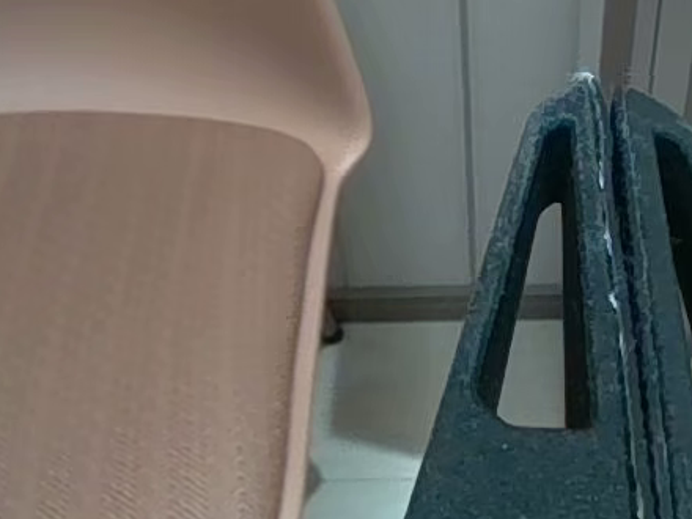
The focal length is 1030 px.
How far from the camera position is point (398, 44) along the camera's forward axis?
79.7 centimetres

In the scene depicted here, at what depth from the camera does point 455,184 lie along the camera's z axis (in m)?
0.93

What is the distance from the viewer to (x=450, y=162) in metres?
0.91

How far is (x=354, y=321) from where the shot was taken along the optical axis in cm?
108.0
